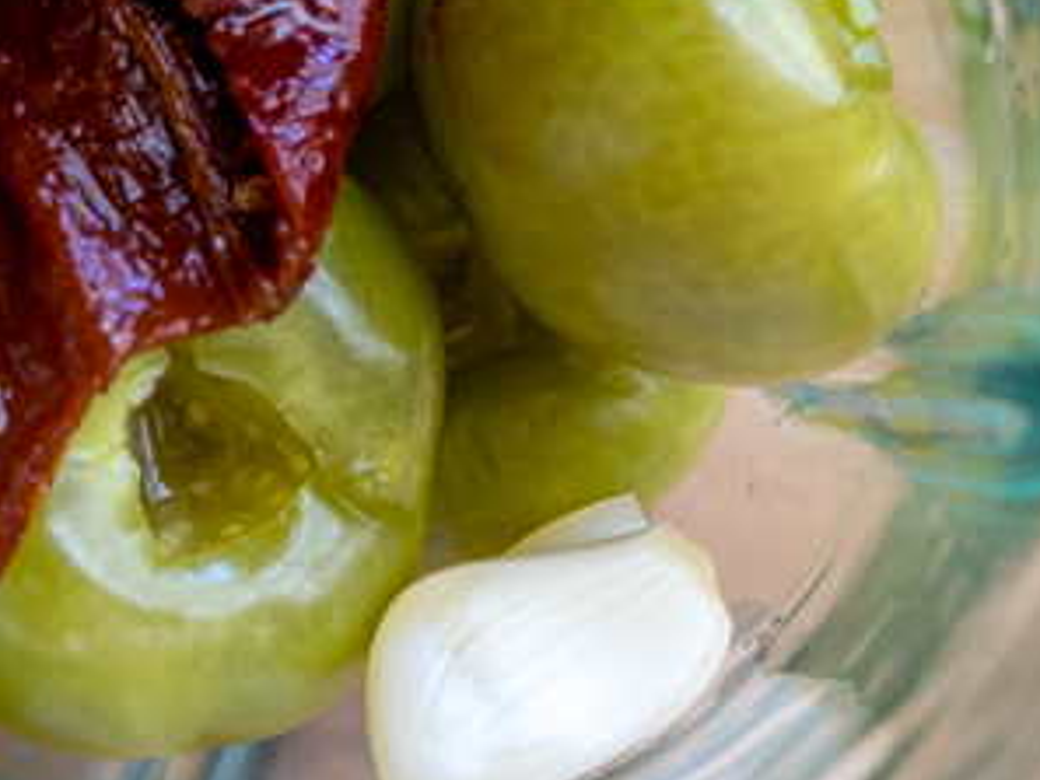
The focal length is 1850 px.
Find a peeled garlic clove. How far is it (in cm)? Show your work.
Pixel: (537, 673)
Edge pixels: (376, 760), (712, 575)
Span in the image = sqrt((712 - 376)^2 + (760 - 575)^2) = 384 px
True span: about 2.9 cm
Depth = focal length * true span / span in the image = 1850 * 2.9 / 384 = 14.0 cm
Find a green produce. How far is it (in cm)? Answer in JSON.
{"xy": [674, 85], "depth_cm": 11.6}
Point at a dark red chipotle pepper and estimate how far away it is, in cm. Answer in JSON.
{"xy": [110, 36], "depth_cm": 12.1}
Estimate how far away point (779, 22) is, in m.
0.116
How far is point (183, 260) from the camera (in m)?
0.123
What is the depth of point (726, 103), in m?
0.116
